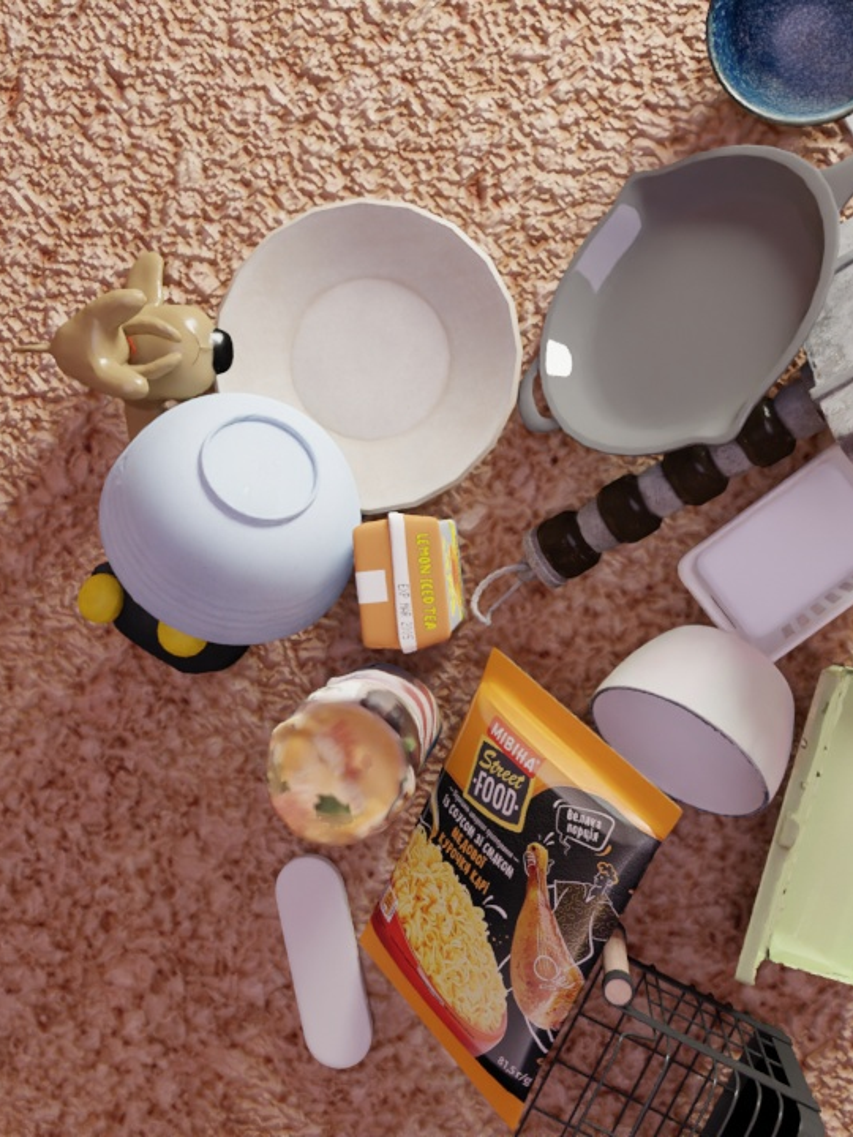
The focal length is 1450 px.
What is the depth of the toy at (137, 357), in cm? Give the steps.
Edge pixels: (20, 351), (154, 252)
True size ≈ 9.8 cm
Apparent size = √((154 - 20)² + (351 - 252)²) = 167 px
Distance = focal length × true size / apparent size = 1450 × 9.8 / 167 = 85.1 cm
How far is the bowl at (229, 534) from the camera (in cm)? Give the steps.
Edge pixels: (97, 518), (361, 518)
True size ≈ 14.7 cm
Apparent size = 361 - 97 = 264 px
Distance = focal length × true size / apparent size = 1450 × 14.7 / 264 = 80.7 cm
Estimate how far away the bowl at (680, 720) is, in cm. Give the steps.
Edge pixels: (617, 666), (774, 796)
True size ≈ 11.8 cm
Apparent size = √((774 - 617)² + (796 - 666)²) = 204 px
Distance = focal length × true size / apparent size = 1450 × 11.8 / 204 = 83.9 cm
